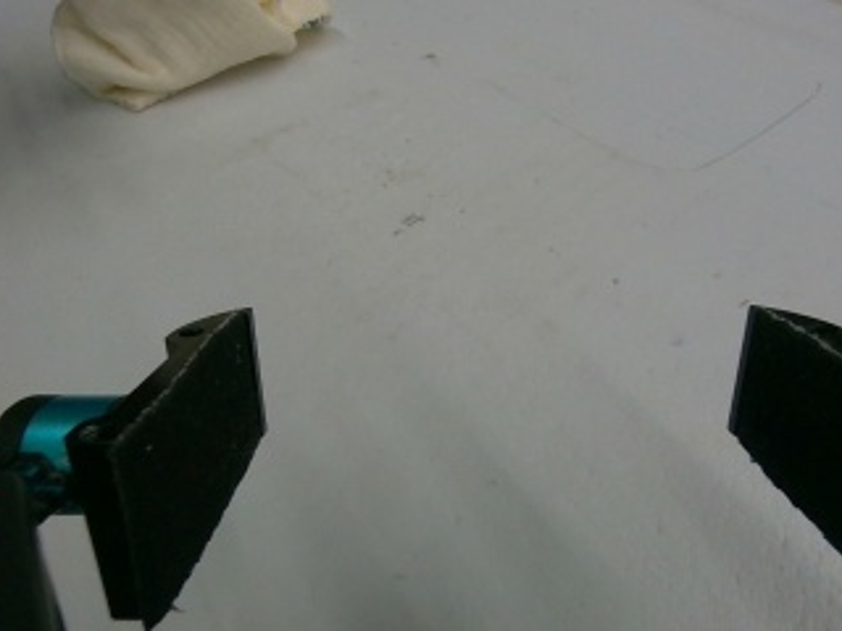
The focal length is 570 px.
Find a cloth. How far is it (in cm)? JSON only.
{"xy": [140, 46], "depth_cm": 28.9}
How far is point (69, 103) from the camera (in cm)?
30.4
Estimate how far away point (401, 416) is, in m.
0.174
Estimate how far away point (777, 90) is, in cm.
29.5
